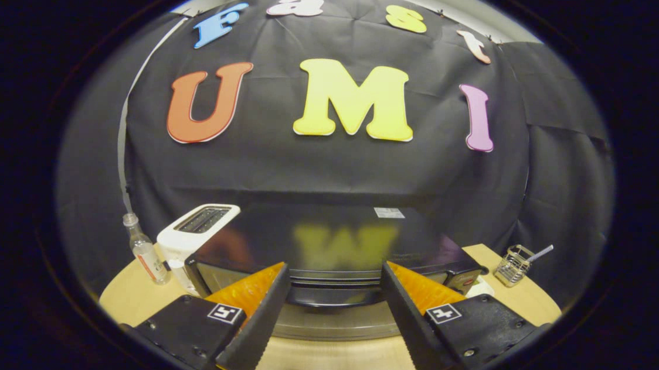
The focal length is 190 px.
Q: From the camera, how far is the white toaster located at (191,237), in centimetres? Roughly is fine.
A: 24 centimetres.
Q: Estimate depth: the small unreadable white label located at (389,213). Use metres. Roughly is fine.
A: The depth is 0.31 metres.
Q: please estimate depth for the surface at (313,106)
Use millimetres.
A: Approximately 493 millimetres.
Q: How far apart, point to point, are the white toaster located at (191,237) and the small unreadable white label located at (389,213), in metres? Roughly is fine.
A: Around 0.35 metres.
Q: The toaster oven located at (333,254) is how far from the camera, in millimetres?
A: It's about 188 millimetres away.
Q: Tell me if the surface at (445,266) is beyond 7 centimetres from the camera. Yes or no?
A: Yes.
